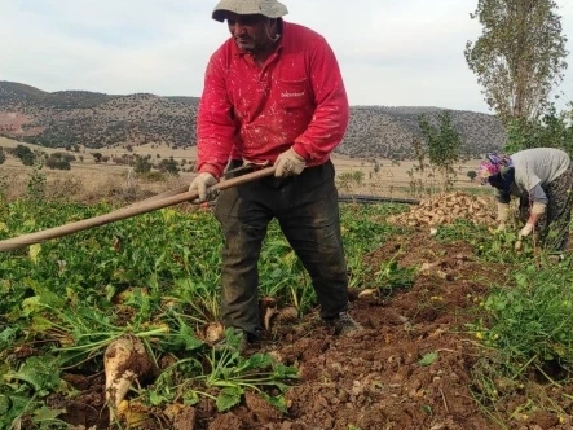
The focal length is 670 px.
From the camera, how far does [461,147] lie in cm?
1797

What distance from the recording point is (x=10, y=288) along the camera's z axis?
408cm

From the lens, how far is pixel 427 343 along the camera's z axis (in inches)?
146

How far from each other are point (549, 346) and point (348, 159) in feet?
237

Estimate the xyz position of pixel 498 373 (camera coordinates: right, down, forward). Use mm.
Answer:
(1028, 769, 3284)

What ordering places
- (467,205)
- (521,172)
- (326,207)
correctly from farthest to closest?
(467,205) > (521,172) > (326,207)

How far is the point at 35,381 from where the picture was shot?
278 cm

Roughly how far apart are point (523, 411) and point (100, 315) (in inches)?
83.9

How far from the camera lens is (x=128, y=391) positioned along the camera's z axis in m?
3.09

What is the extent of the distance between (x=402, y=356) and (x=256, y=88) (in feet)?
5.39

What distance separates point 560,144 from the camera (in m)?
15.3

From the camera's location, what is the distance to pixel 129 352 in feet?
10.2

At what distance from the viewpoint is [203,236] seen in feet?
22.8

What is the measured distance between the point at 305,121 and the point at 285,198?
453mm

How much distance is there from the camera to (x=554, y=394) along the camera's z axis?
10.5 feet

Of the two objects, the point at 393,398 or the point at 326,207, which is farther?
the point at 326,207

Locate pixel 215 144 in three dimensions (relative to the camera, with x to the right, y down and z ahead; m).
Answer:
(-0.40, -0.40, 3.71)

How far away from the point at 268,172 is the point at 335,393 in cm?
118

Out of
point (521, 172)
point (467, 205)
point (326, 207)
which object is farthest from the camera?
point (467, 205)

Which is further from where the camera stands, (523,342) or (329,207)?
(329,207)

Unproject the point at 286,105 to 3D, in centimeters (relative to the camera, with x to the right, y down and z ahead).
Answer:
(0, -60, 366)

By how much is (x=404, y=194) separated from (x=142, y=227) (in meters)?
21.1

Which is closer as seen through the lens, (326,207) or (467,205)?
(326,207)
